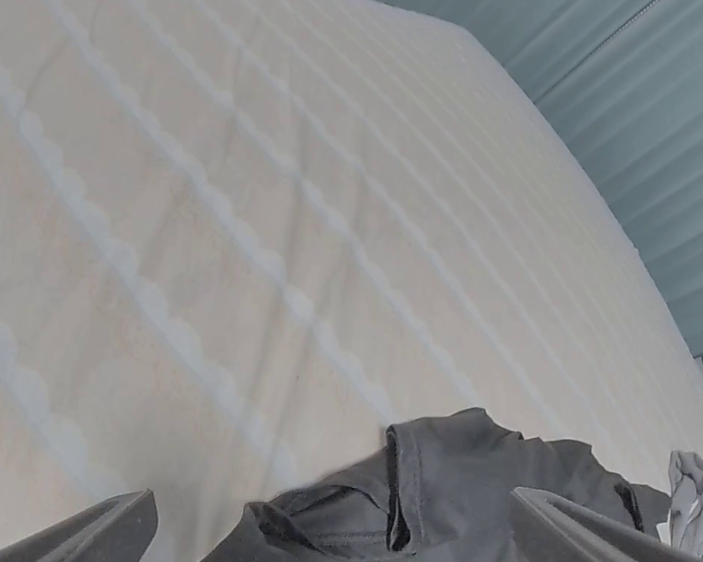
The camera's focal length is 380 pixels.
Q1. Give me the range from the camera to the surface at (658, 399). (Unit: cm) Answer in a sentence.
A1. The surface at (658, 399) is at a depth of 62 centimeters.

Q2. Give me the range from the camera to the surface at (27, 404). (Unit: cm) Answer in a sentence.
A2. The surface at (27, 404) is at a depth of 13 centimeters.

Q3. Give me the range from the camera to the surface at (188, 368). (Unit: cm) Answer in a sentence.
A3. The surface at (188, 368) is at a depth of 18 centimeters.

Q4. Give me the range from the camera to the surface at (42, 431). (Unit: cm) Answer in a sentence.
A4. The surface at (42, 431) is at a depth of 13 centimeters.

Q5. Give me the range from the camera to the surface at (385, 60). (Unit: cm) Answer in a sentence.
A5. The surface at (385, 60) is at a depth of 53 centimeters.

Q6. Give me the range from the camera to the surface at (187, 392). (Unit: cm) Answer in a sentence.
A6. The surface at (187, 392) is at a depth of 18 centimeters.

